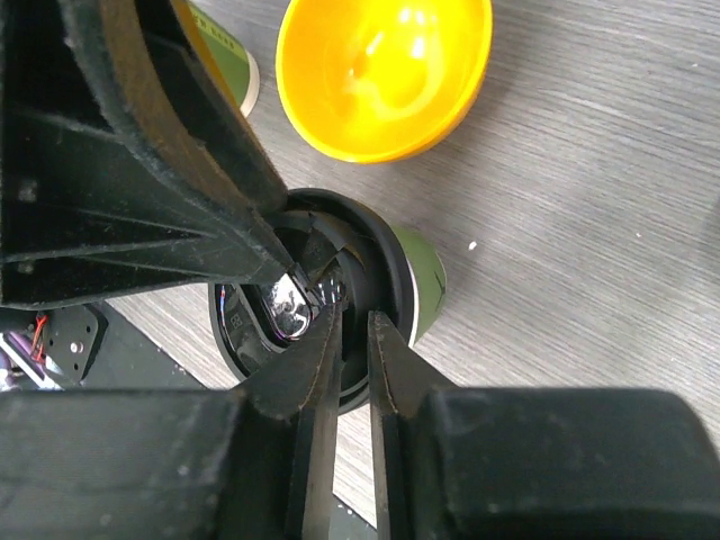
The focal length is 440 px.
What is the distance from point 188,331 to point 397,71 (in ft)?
0.81

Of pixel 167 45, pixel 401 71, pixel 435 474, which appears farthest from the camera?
pixel 401 71

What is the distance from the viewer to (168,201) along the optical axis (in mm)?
106

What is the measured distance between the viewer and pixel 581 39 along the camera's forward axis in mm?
225

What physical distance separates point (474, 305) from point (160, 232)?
0.600 feet

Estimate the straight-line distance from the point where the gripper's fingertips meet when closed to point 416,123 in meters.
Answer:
0.13

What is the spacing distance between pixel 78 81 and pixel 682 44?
252 mm

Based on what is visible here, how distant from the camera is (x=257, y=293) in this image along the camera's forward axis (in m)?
0.16

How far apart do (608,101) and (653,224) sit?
0.07 meters

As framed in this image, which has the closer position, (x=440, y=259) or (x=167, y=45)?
(x=167, y=45)

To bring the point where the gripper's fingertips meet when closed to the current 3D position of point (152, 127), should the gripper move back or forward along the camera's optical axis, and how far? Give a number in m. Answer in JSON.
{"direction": "back", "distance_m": 0.071}

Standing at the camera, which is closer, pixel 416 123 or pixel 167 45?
pixel 167 45

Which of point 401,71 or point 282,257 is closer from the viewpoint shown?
point 282,257

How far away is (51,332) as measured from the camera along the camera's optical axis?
16.14 inches

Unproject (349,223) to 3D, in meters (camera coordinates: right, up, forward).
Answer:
(-0.005, 0.017, 0.159)

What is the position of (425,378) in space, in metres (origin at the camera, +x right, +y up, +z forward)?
(0.013, -0.022, 0.087)

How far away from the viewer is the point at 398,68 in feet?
0.80

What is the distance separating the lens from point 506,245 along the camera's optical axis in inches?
9.60

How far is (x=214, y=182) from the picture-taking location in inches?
4.16

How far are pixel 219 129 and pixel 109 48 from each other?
0.07m

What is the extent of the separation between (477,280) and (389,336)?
0.489 feet

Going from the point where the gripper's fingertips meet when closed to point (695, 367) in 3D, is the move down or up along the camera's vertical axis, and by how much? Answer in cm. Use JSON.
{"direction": "down", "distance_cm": 2.9}

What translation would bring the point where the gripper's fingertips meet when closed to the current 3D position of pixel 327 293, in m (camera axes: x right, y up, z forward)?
(-0.009, 0.010, 0.003)

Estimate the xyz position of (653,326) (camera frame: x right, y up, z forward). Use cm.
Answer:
(14.4, -2.8, 21.6)

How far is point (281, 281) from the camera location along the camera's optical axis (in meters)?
0.16

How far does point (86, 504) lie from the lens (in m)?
0.03

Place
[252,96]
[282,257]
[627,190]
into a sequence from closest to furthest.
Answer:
[282,257]
[627,190]
[252,96]
